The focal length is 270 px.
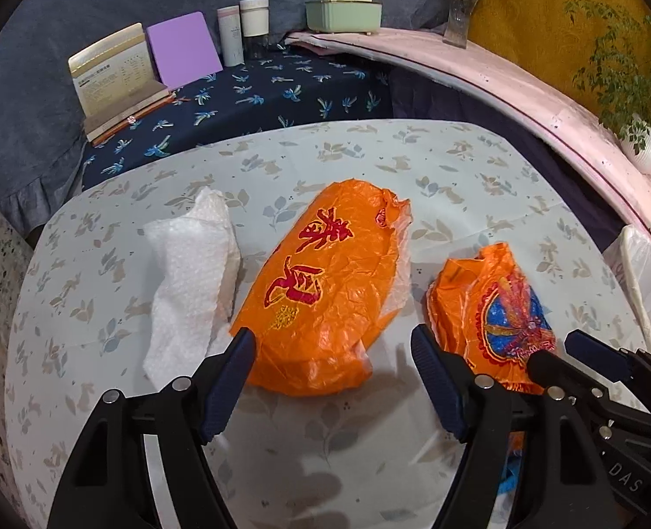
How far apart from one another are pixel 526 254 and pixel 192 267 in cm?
23.9

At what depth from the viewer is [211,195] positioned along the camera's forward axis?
15.5 cm

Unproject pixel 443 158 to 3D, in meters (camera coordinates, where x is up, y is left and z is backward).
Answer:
(0.109, -0.121, -0.242)

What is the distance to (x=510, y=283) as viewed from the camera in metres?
0.149

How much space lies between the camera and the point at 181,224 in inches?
5.15

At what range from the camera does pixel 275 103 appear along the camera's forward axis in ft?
1.369

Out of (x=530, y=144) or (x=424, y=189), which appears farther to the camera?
(x=530, y=144)

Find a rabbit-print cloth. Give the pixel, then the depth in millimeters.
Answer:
(439, 183), 218 millimeters

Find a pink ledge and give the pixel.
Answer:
(549, 104)

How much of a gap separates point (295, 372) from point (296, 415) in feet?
0.104

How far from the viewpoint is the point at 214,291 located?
0.441ft

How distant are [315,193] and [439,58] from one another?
0.448m

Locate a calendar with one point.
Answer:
[112, 73]

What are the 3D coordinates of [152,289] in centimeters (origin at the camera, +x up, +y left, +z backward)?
(-1.9, 12.5, -16.4)

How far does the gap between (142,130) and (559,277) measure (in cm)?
63.4

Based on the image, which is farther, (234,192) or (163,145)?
(163,145)

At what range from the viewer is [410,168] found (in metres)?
0.228

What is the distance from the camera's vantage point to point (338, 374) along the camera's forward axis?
0.365 feet

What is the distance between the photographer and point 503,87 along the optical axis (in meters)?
0.319
